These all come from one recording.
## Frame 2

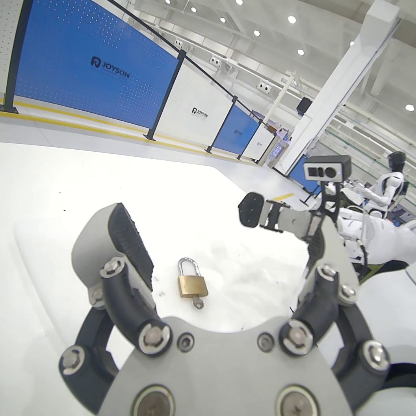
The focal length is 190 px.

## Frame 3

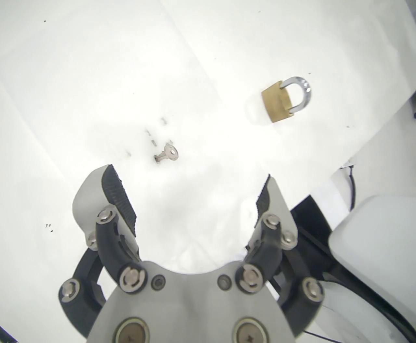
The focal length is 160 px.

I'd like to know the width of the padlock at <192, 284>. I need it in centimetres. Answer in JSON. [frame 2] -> {"result_cm": 4.6}
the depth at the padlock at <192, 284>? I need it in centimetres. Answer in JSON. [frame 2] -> {"result_cm": 30.8}
